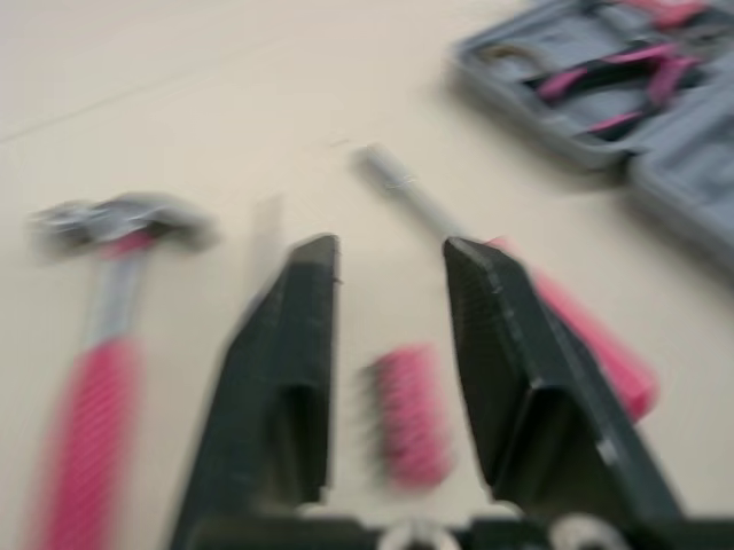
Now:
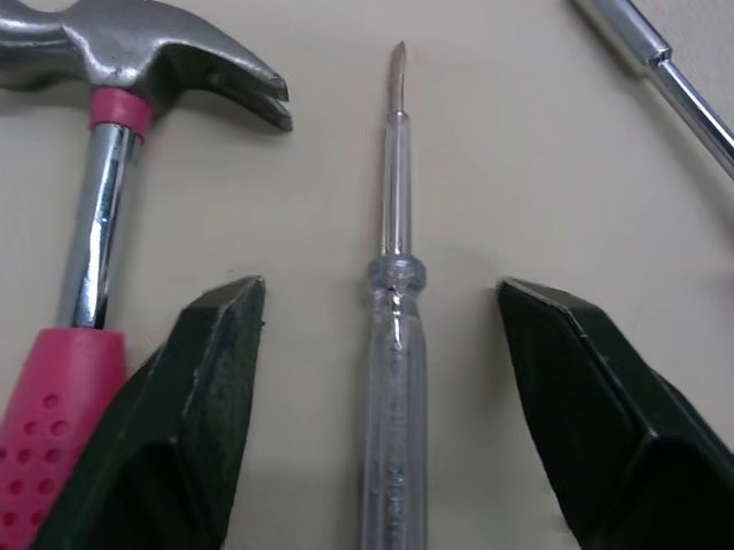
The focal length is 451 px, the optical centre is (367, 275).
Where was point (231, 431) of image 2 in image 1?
on the gripper
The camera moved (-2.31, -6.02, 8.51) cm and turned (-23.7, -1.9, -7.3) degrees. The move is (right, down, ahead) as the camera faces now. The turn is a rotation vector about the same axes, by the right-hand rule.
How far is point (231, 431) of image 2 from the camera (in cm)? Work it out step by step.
Same point in image 1: it moves with the camera, so can't triangulate
Estimated depth ≈ 7.1 cm
